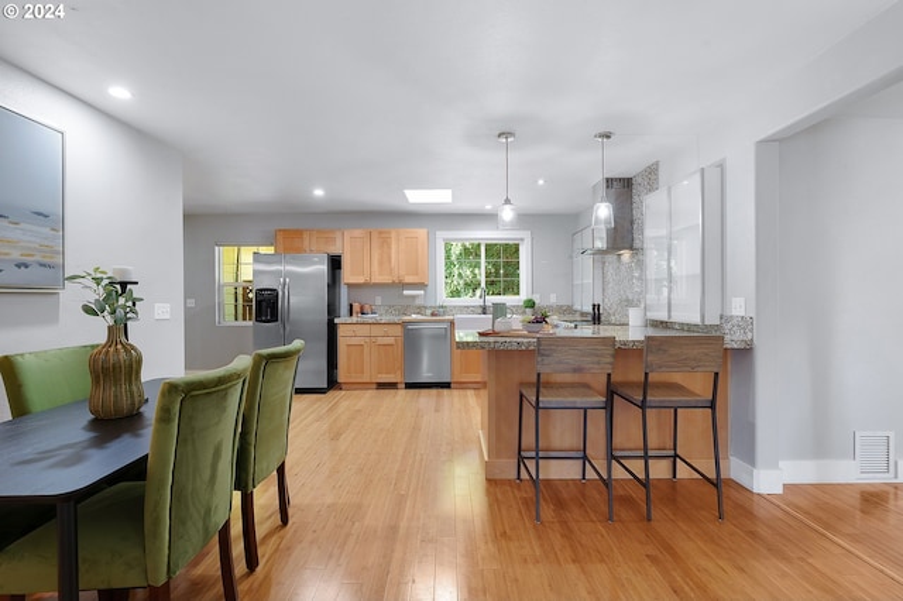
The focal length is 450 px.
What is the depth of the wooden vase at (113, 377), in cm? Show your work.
Edges: (117, 324), (117, 419)
Actual size ≈ 37.5 cm
Size in the image = 419 - 324 = 95 px
Distance = focal length × actual size / size in the image = 450 × 37.5 / 95 = 177.6 cm
